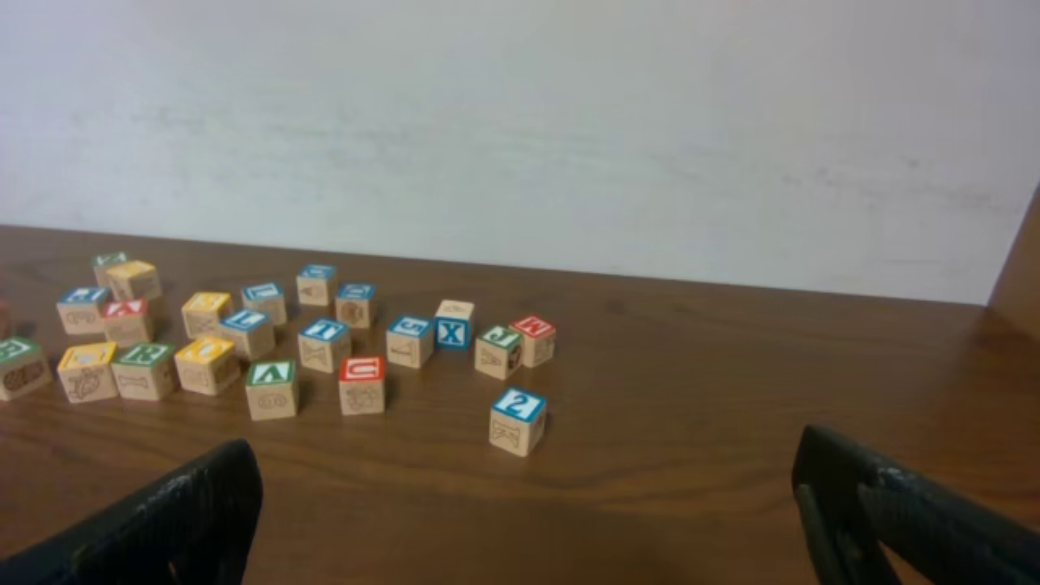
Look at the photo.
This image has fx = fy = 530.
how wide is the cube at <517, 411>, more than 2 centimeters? Yes.
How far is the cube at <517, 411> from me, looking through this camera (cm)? 35.2 centimeters.
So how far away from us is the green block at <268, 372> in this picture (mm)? 369 millimeters.
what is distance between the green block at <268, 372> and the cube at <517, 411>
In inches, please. 7.0 inches.
